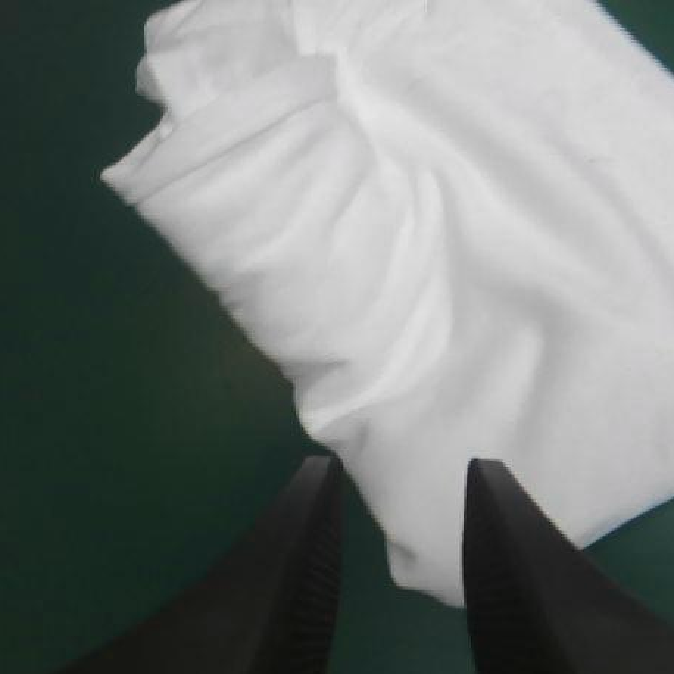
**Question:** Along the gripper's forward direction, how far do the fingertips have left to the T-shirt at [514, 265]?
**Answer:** About 14.5 centimeters

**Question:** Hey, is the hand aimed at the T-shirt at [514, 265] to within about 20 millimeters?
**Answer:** No

